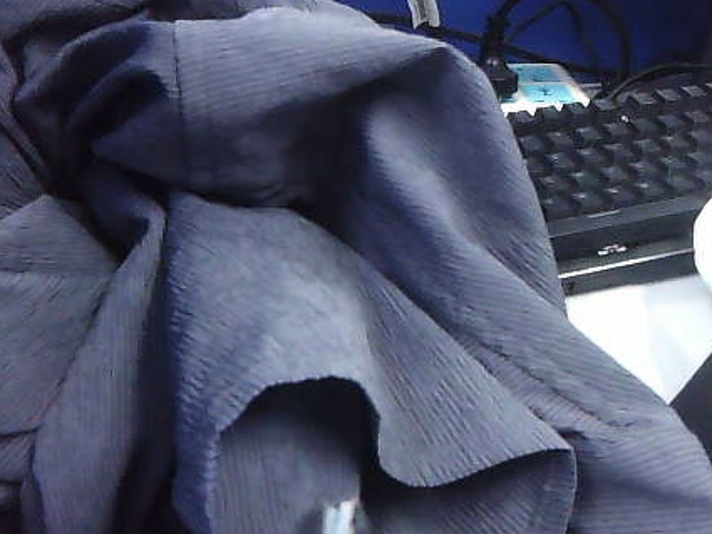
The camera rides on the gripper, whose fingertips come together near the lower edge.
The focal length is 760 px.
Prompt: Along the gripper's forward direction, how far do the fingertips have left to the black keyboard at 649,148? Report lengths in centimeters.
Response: 32.6

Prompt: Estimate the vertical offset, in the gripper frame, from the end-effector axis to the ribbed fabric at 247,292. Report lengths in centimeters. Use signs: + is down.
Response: 2.7

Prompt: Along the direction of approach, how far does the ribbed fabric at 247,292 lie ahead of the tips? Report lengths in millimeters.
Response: 85

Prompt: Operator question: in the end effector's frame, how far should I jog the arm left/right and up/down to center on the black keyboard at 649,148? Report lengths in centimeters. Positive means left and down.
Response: -13.9, 9.8

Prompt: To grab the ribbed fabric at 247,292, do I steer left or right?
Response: left

